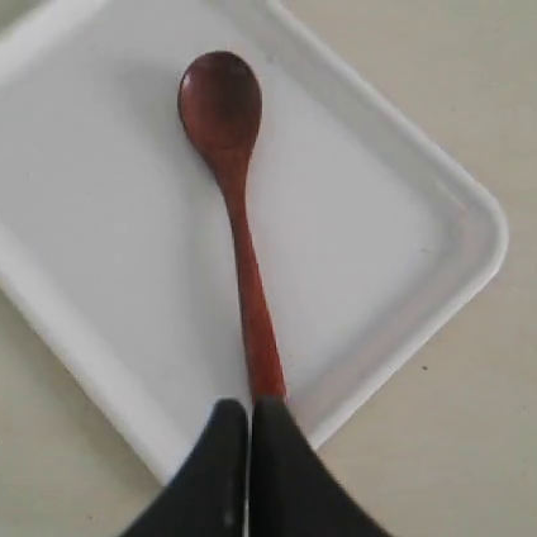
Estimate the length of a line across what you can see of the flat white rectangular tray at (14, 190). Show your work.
Physical size ≈ 20.3 cm
Edge pixels: (40, 337), (356, 73)
Size in pixels = √((356 - 40)² + (337 - 73)²) = 412 px
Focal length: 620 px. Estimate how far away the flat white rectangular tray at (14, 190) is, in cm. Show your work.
Depth = focal length × physical size / size in pixels = 620 × 20.3 / 412 = 30.5 cm
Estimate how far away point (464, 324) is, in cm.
28.8
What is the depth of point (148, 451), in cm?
27.2
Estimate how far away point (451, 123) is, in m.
0.317
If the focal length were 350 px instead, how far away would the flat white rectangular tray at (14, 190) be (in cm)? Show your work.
Depth = focal length × physical size / size in pixels = 350 × 20.3 / 412 = 17.2 cm
